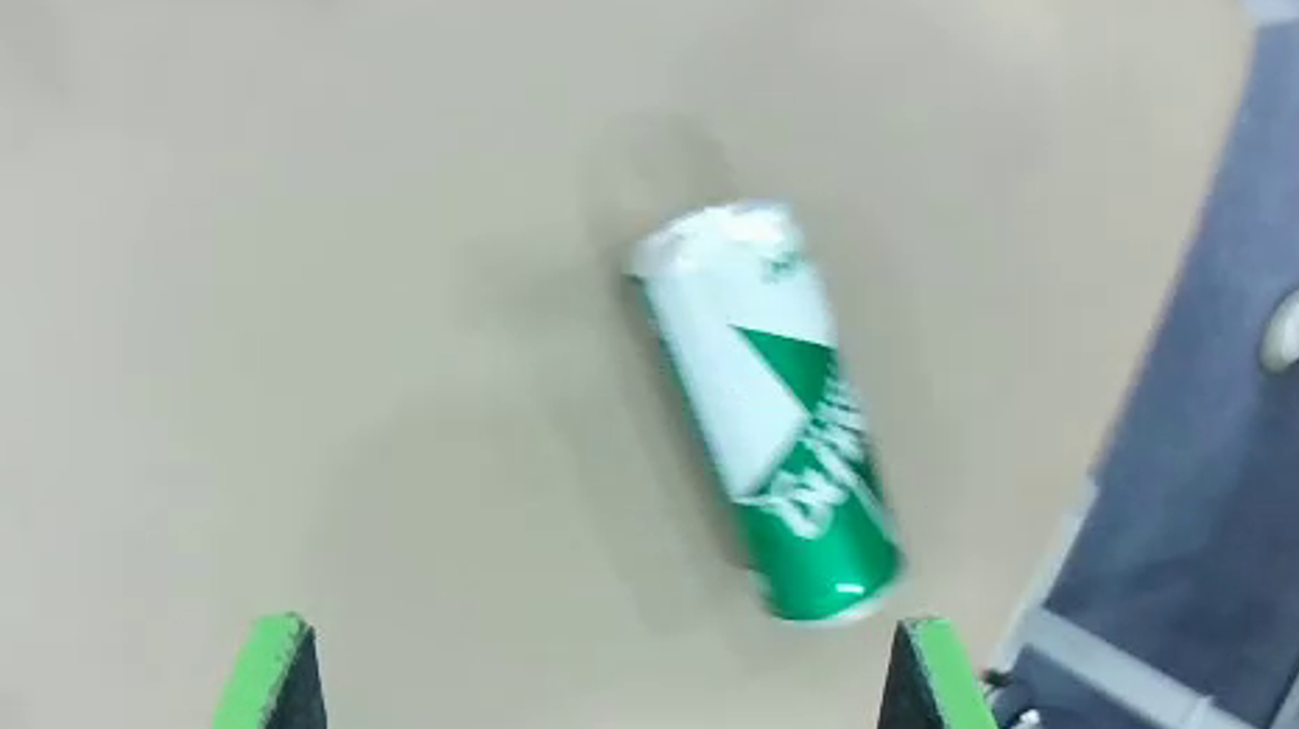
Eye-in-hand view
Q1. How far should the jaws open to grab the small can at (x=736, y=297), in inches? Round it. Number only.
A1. 2

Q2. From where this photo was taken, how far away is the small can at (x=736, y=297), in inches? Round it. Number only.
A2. 12

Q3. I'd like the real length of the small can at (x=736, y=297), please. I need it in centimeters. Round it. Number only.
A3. 14

